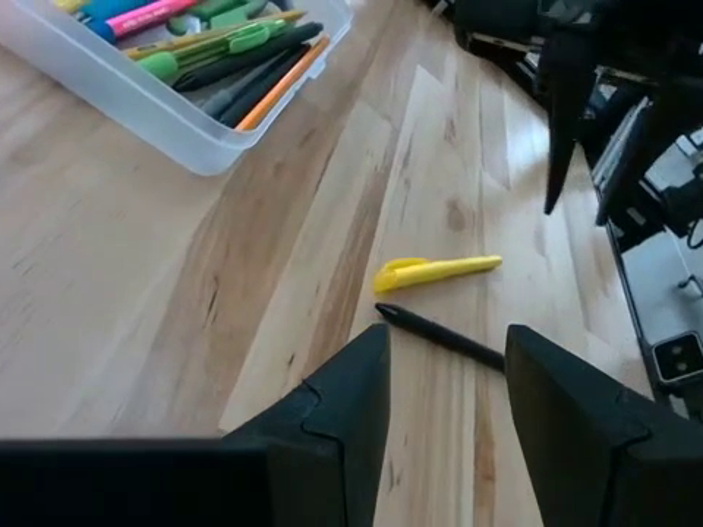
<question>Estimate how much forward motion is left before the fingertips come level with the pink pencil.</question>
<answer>16.6 cm</answer>
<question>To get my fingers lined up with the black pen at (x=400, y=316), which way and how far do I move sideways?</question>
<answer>left by 1.7 cm</answer>
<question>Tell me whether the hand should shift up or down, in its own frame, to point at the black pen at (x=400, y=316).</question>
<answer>down</answer>
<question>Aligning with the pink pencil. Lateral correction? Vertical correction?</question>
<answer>left by 15.4 cm / up by 9.0 cm</answer>
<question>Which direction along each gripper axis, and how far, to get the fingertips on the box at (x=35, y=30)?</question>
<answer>left by 16.1 cm / up by 8.1 cm / forward by 11.2 cm</answer>
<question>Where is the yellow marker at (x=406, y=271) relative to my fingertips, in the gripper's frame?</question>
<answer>left by 1.4 cm / down by 4.3 cm / forward by 16.9 cm</answer>
